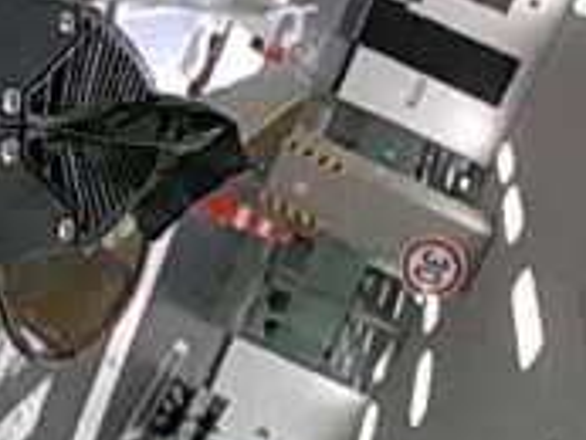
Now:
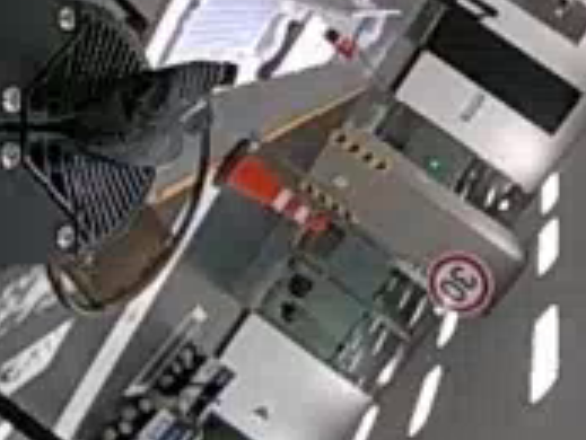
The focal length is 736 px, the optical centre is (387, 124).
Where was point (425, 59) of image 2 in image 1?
[360, 54]
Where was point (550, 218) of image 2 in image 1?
[509, 187]
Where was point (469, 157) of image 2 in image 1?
[421, 143]
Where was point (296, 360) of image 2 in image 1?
[288, 375]
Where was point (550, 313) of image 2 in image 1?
[525, 277]
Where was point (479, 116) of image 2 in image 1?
[423, 101]
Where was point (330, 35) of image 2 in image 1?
[255, 43]
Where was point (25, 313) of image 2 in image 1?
out of view
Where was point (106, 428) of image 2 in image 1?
out of view
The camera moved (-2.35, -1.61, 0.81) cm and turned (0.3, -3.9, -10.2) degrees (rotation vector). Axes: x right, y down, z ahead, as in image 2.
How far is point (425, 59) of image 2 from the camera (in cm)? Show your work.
Same point in image 1: (360, 54)
Lens distortion: small
Without the rotation = (360, 54) rotated by (-0.3, 3.9, 10.2) degrees = (422, 59)
Parallax in x = 422 − 425 = -3 px, too small to triangulate
Depth by eye ≈ 953.4 cm
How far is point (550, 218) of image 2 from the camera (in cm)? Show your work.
Same point in image 1: (509, 187)
Lens distortion: small
Without the rotation = (509, 187) rotated by (-0.3, 3.9, 10.2) degrees = (547, 217)
Parallax in x = 547 − 550 = -3 px, too small to triangulate
Depth by eye ≈ 815.4 cm
